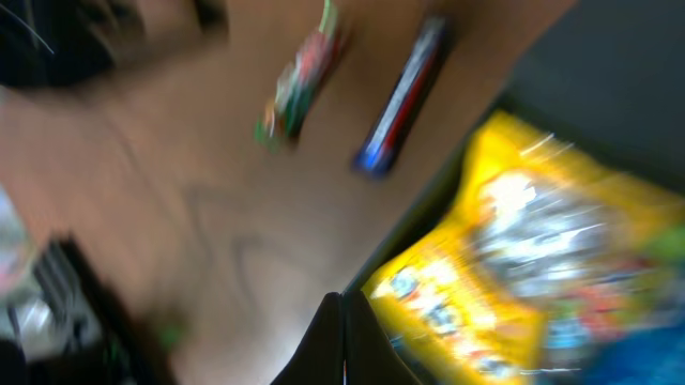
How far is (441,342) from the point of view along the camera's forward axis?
0.219 meters

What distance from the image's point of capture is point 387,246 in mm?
232

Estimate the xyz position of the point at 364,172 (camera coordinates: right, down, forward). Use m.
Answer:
(0.023, -0.017, 0.318)

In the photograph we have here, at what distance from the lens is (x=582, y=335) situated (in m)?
0.196

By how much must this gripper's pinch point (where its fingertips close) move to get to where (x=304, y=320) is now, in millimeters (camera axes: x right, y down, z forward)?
(-32, 83, 221)

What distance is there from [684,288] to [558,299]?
6.1 cm

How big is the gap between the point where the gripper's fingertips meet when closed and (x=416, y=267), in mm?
144

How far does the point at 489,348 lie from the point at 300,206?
200 mm

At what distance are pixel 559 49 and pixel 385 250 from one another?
16.2 cm

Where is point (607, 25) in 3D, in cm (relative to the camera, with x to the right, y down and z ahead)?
(16.7, -10.3, 21.4)

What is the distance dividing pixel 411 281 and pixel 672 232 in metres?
0.144

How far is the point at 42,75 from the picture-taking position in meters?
0.113

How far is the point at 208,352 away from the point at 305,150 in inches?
8.99

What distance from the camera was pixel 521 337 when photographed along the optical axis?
202mm

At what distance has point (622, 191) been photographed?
7.61 inches

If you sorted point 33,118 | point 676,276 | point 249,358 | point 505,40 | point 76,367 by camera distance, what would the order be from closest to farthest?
point 676,276, point 505,40, point 249,358, point 76,367, point 33,118

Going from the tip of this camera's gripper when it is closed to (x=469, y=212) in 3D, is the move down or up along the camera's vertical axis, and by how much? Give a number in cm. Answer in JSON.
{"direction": "up", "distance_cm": 2.1}

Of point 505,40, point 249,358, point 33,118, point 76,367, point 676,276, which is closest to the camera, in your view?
point 676,276

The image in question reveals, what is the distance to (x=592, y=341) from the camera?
7.74 inches

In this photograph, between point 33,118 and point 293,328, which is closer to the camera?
point 293,328

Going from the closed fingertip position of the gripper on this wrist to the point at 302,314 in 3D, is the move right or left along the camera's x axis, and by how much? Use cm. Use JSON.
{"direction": "left", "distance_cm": 3.4}

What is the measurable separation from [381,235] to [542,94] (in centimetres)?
16.1

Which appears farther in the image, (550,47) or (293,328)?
(293,328)

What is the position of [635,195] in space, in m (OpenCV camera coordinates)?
(0.165, 0.002, 0.192)

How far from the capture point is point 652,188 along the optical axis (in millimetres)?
191

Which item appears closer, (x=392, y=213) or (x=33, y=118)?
(x=392, y=213)

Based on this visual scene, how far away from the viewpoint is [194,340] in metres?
0.361
